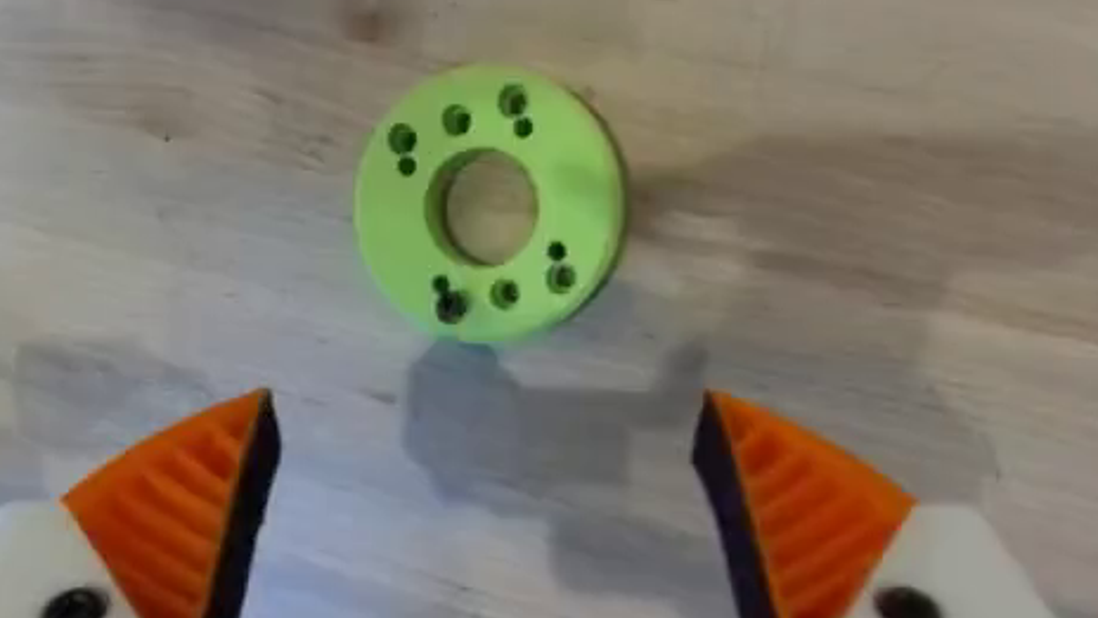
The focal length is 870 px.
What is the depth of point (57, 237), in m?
0.34
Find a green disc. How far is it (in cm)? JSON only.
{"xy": [483, 107], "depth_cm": 27.3}
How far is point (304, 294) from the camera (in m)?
0.32
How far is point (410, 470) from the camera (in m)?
0.32
